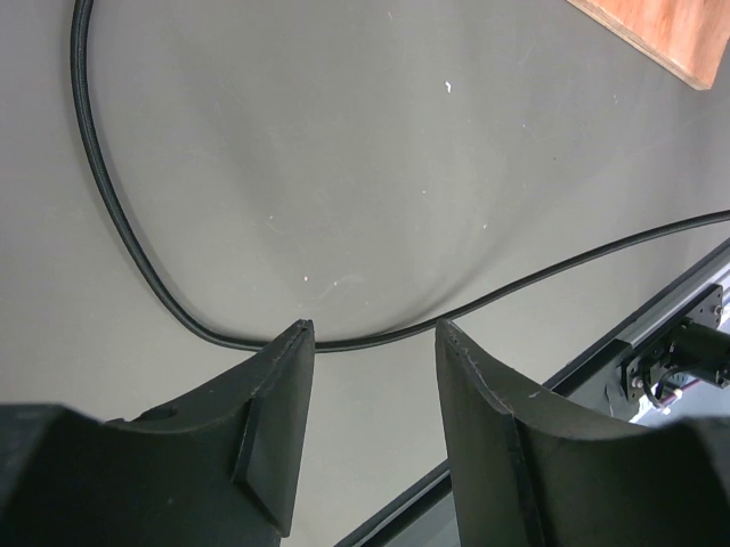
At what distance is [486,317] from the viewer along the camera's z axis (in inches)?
14.49

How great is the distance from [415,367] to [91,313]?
22.0 centimetres

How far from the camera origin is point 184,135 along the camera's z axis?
0.721ft

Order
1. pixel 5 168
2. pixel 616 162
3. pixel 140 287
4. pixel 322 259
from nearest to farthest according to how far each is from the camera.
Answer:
pixel 5 168, pixel 140 287, pixel 322 259, pixel 616 162

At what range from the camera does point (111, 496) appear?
4.4cm

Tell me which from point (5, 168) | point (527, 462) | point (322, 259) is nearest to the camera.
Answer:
point (527, 462)

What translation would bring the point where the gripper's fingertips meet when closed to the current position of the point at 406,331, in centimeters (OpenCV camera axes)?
(2.5, 2.2, 17.7)

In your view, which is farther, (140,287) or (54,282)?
(140,287)

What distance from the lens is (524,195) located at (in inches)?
13.65

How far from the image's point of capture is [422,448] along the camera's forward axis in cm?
37.9

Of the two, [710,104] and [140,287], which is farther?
[710,104]

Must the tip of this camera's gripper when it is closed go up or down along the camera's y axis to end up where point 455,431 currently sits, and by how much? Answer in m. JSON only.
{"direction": "down", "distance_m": 0.021}

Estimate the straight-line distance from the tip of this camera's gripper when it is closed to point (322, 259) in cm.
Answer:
13.5

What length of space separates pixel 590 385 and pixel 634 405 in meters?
0.121

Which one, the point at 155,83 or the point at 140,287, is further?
the point at 140,287

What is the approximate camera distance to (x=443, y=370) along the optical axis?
0.440 ft

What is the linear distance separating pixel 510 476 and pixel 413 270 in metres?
0.251

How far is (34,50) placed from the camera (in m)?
0.184

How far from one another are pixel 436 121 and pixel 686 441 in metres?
0.279

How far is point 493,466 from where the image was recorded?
0.077 meters

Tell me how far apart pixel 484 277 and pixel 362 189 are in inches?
5.24

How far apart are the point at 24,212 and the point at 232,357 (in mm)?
127

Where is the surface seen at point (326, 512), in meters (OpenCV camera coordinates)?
(-0.034, 0.186, 0.346)

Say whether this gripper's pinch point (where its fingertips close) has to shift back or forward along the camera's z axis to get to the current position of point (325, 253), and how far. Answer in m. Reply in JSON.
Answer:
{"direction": "forward", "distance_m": 0.129}

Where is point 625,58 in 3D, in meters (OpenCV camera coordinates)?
(0.207, -0.175, 0.357)

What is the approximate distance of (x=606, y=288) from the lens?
44.3 centimetres

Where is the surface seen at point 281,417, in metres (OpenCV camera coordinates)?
(-0.020, 0.032, 0.100)
